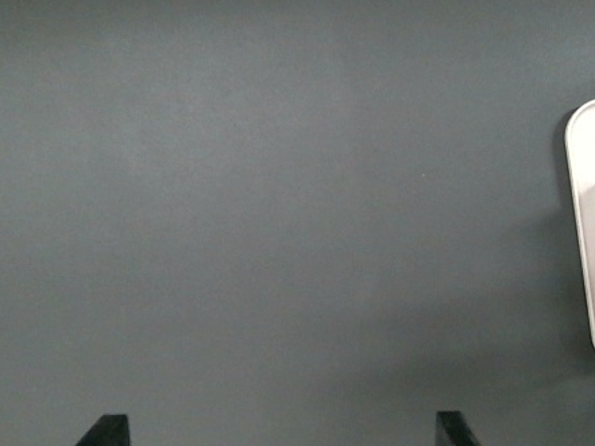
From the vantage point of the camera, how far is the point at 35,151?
1.749 feet

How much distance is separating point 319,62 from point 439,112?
12.6 centimetres

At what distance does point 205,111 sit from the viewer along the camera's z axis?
1.712 ft

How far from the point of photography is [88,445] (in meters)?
0.128

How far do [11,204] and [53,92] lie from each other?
0.397 feet

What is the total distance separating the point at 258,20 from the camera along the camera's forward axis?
0.511m

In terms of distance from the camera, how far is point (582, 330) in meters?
0.521

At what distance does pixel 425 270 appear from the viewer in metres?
0.526

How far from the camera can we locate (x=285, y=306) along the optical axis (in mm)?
537

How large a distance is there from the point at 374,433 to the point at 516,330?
0.604ft

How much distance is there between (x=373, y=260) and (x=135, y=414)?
303 millimetres

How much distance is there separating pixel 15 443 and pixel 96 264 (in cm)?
22.5

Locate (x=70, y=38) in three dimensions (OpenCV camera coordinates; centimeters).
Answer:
(-21.9, -17.9, 52.1)

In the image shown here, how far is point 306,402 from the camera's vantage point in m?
0.547

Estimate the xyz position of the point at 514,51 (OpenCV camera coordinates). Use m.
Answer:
(0.209, -0.164, 0.500)

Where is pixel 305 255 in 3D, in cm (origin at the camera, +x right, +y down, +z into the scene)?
(0.9, 3.3, 53.1)

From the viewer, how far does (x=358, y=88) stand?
512 mm

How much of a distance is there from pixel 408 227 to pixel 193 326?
243 millimetres
